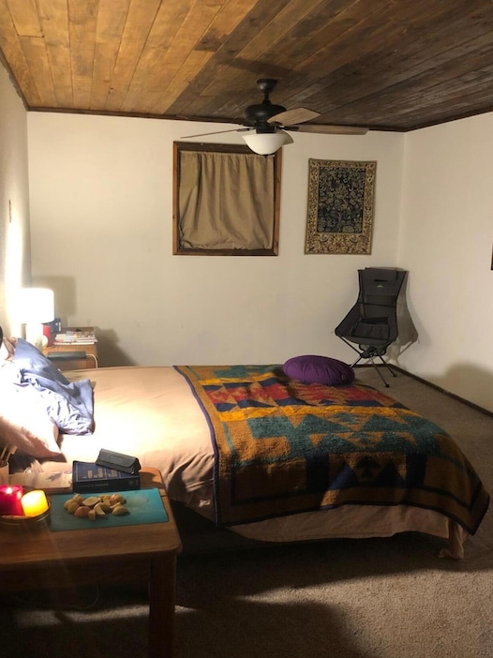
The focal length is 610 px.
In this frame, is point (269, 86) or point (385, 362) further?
point (385, 362)

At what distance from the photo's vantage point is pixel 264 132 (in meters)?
3.66

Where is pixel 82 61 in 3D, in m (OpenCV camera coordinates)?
(-0.95, -1.55, 3.50)

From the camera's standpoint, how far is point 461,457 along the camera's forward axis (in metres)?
2.82

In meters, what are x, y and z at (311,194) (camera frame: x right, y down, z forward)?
(0.61, -1.26, 5.69)

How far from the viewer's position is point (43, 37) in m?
3.03

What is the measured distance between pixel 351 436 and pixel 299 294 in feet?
10.4

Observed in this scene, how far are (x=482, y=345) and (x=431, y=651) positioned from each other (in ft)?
10.0

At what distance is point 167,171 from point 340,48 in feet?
8.31

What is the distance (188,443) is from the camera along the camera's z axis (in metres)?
2.63

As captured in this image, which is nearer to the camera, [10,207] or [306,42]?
[306,42]

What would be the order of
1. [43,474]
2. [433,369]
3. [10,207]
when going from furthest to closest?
[433,369] > [10,207] > [43,474]

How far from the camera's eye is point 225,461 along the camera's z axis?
2.57 m

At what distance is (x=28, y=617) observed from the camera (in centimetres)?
226

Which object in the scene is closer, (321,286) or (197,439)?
(197,439)

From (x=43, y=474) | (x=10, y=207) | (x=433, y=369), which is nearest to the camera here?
(x=43, y=474)

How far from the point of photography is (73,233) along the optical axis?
17.2ft

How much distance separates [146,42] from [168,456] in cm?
208

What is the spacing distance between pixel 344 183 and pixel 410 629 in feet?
14.1

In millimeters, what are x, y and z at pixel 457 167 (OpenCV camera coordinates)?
(1759, -1347, 5095)

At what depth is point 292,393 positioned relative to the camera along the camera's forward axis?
11.1 ft

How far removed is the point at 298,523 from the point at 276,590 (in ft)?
0.93

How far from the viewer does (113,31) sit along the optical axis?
2.91 meters
